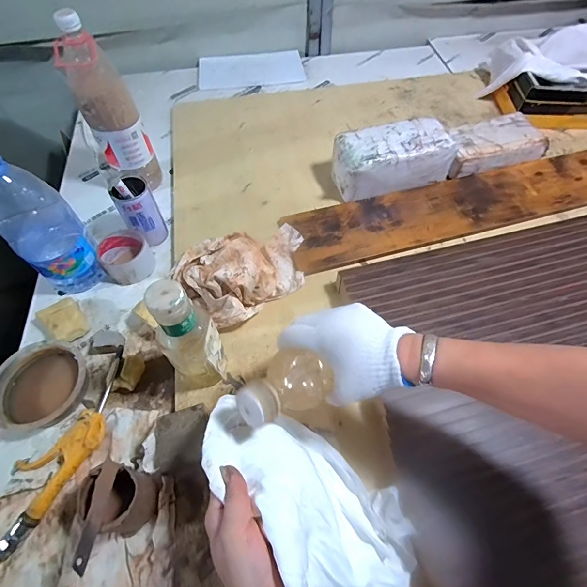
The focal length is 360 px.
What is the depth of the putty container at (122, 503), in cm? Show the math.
Edge pixels: (79, 500), (157, 500)
Real size ≈ 9.2 cm
Size in pixels = 157 - 79 = 78 px
Distance = focal length * real size / size in pixels = 360 * 9.2 / 78 = 42.5 cm
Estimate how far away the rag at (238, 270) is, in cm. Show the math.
Edge pixels: (192, 301), (301, 234)
Real size ≈ 20.8 cm
Size in pixels = sqrt((301 - 192)^2 + (301 - 234)^2) = 128 px
Distance = focal length * real size / size in pixels = 360 * 20.8 / 128 = 58.5 cm
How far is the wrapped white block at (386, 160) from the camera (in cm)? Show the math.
Edge pixels: (331, 171), (456, 145)
Real size ≈ 24.8 cm
Size in pixels = sqrt((456 - 331)^2 + (171 - 145)^2) = 128 px
Distance = focal length * real size / size in pixels = 360 * 24.8 / 128 = 69.8 cm
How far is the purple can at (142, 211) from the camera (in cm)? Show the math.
Edge pixels: (122, 178), (158, 245)
Real size ≈ 13.4 cm
Size in pixels = sqrt((158 - 122)^2 + (245 - 178)^2) = 76 px
Distance = focal length * real size / size in pixels = 360 * 13.4 / 76 = 63.5 cm
